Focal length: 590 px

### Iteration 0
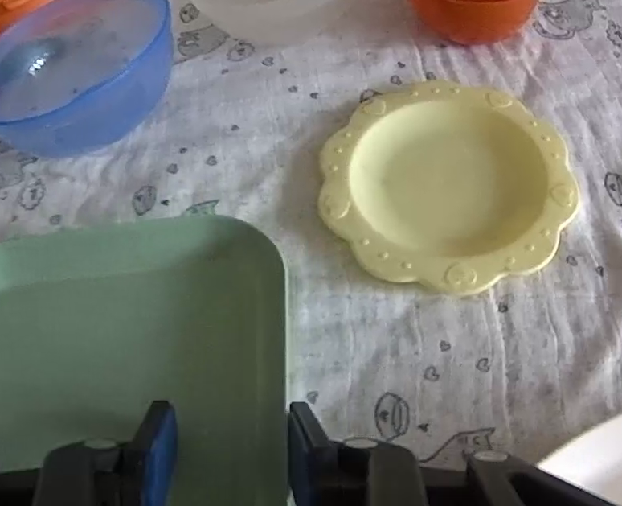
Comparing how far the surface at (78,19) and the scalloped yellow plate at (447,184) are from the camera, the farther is the surface at (78,19).
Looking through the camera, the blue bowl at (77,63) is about 26.9 centimetres away.
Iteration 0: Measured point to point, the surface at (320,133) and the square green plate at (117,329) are 11.7 centimetres apart.
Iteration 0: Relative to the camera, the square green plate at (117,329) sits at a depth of 17.8 centimetres.

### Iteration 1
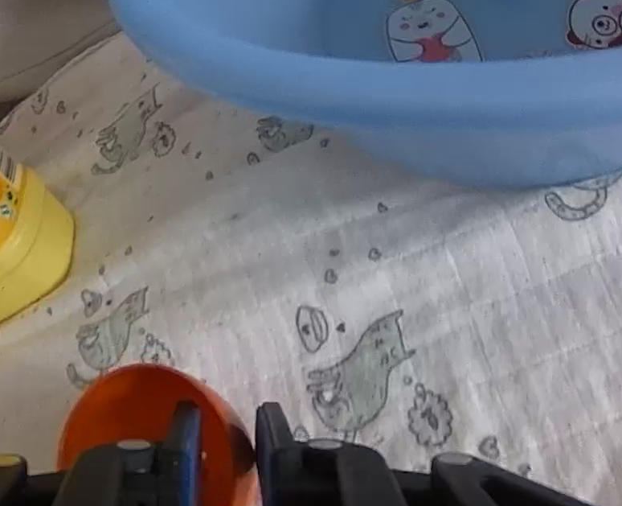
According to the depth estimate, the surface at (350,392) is 18.8 centimetres from the camera.
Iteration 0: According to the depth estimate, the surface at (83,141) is 24.3 centimetres from the camera.
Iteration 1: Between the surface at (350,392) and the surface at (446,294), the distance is 4.4 centimetres.

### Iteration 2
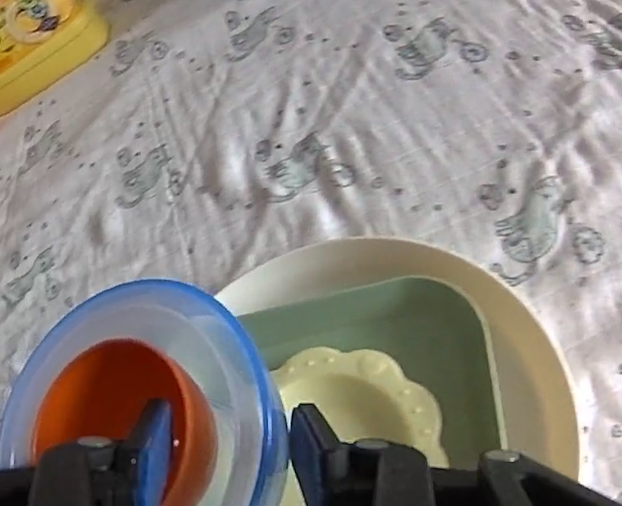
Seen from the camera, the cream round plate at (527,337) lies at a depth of 20.8 centimetres.
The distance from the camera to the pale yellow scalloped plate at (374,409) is 22.5 centimetres.
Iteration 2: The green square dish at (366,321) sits 24.6 centimetres from the camera.
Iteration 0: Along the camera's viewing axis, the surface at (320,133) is 24.5 centimetres out.
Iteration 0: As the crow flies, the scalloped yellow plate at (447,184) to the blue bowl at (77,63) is 18.5 centimetres.
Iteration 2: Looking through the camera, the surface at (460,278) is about 23.0 centimetres away.
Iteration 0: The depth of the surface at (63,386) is 16.9 centimetres.
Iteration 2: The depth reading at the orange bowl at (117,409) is 16.0 centimetres.
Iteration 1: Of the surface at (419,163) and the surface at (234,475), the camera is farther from the surface at (419,163).
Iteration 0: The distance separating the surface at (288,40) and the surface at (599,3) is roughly 16.4 centimetres.
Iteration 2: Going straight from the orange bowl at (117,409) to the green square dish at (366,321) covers 11.7 centimetres.
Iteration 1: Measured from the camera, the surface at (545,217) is 18.8 centimetres away.
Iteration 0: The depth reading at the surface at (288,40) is 27.5 centimetres.
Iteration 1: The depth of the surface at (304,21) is 26.1 centimetres.
